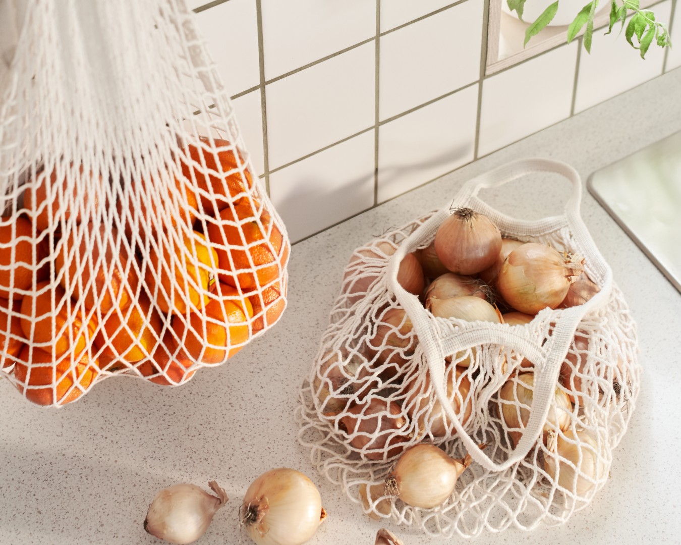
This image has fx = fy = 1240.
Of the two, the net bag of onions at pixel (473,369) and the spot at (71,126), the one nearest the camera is the spot at (71,126).
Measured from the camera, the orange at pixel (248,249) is 100.5 centimeters away.
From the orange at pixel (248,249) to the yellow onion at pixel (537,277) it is 26.0 centimeters.
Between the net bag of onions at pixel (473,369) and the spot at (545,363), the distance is 6.1 centimeters.
